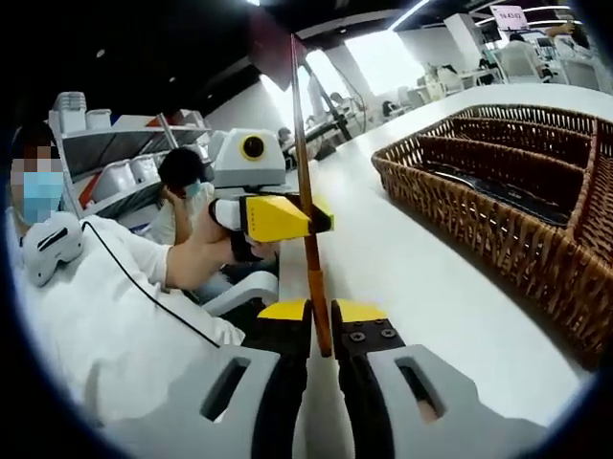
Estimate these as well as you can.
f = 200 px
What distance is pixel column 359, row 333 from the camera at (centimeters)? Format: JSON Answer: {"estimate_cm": 7.2}
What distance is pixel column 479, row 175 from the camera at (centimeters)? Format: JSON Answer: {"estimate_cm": 16.5}
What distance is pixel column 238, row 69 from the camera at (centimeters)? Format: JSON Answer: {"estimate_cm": 299.9}
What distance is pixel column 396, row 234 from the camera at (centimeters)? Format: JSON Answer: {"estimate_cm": 18.6}
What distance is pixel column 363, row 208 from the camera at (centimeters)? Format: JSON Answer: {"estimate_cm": 26.3}
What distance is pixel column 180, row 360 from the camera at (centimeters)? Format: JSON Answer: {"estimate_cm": 14.5}
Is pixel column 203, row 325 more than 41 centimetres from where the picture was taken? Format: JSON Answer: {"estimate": false}
